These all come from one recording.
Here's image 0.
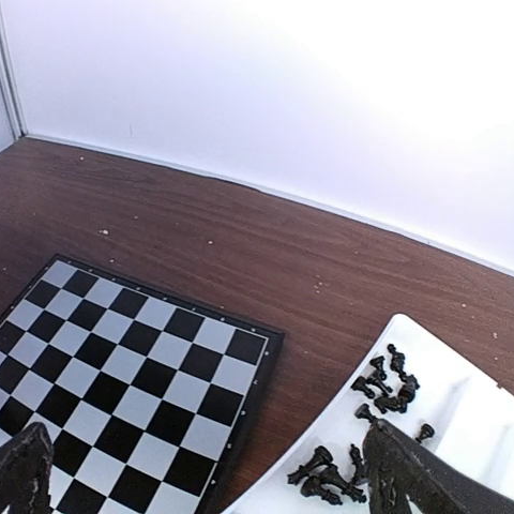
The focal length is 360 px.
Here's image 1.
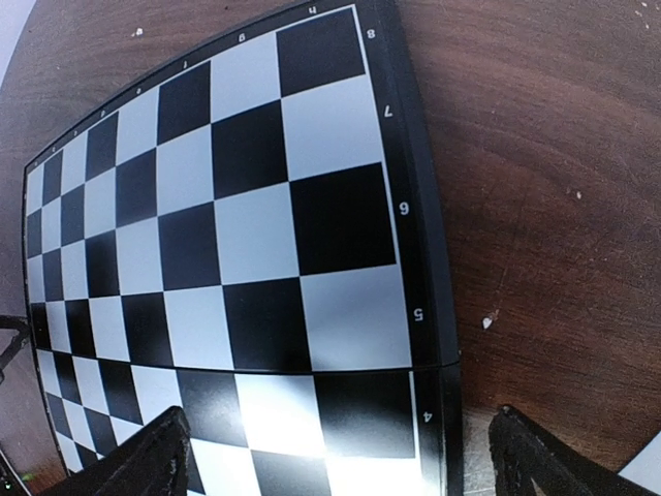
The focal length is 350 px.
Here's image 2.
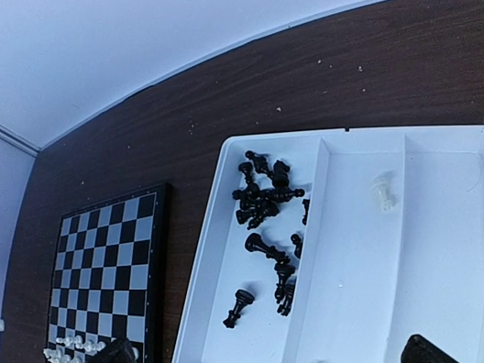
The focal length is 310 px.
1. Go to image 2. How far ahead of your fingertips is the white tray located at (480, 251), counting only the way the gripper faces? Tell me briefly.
About 0.115 m, forward only.
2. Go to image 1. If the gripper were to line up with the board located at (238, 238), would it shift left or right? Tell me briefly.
Left for the board located at (238, 238).
